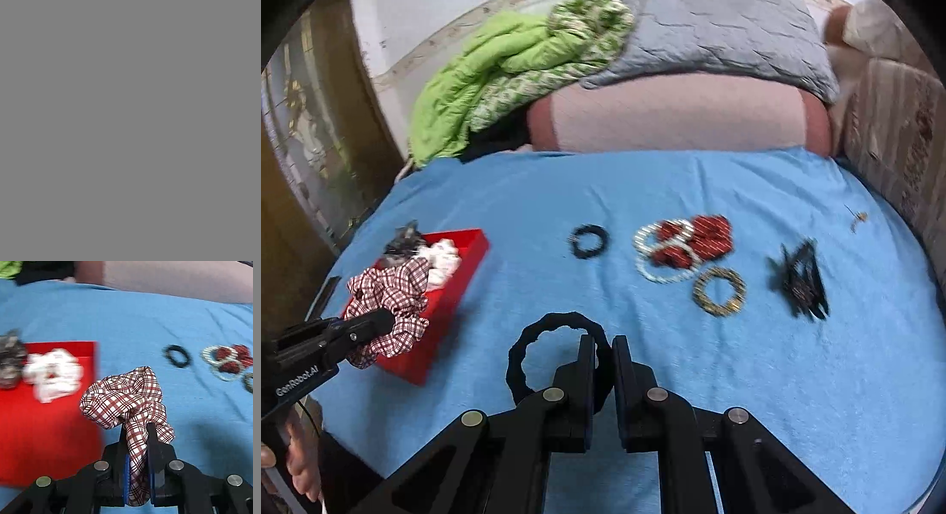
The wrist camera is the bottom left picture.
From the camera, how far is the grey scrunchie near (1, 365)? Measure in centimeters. 25.0
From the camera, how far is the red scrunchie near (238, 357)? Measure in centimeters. 34.6
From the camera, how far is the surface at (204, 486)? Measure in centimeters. 6.4
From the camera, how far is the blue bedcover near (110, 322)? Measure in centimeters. 41.5
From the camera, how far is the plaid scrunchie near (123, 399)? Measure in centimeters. 12.1
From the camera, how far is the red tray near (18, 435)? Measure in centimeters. 21.9
